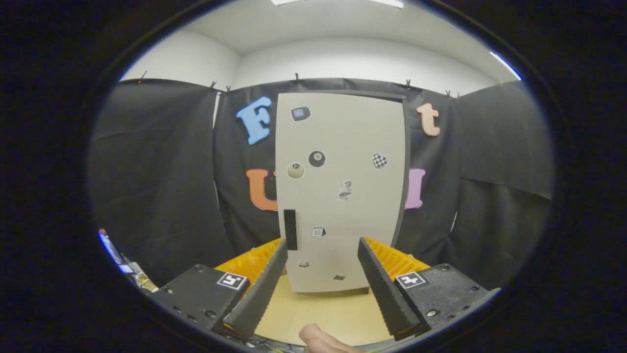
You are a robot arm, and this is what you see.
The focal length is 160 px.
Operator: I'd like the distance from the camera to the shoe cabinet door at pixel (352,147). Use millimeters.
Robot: 369
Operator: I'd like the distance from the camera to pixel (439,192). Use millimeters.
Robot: 893
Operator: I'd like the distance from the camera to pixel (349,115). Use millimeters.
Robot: 353
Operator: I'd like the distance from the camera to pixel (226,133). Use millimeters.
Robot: 958
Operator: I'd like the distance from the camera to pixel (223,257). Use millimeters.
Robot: 954
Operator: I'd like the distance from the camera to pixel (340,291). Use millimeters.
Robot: 614
